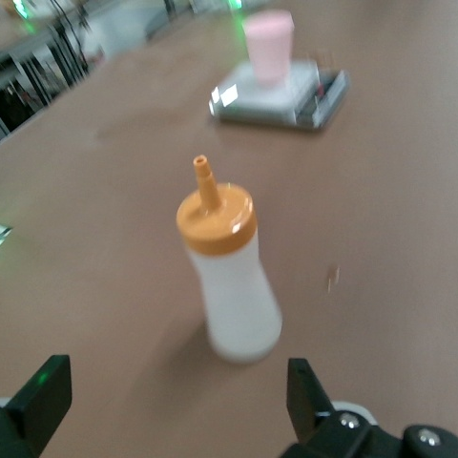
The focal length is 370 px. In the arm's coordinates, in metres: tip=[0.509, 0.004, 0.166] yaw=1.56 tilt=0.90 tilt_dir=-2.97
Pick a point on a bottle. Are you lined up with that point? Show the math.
Bottle: pixel (228, 262)
Where the gripper would land if lowered straight down: (242, 455)
Gap right in the picture ~ 0.018 m, ignoring height (the point only appears left of the landing spot because of the viewpoint)
Gap up in the picture ~ 0.084 m
Picture right, in the arm's axes = (cos(yaw), sin(yaw)) = (cos(1.56), sin(1.56)) = (0.011, 1.000)
Picture up, in the arm's axes = (-sin(yaw), cos(yaw)) = (-1.000, 0.011)
Move = gap right * picture right + gap up * picture up = 0.018 * (0.011, 1.000) + 0.084 * (-1.000, 0.011) = (-0.084, 0.019) m
Target = tip + move = (0.509, 0.004) + (-0.084, 0.019) = (0.425, 0.023) m
Length of the move = sqrt((-0.084)**2 + 0.019**2) = 0.086 m
Lined up (within 0.02 m)? 0.086 >= 0.02, so no
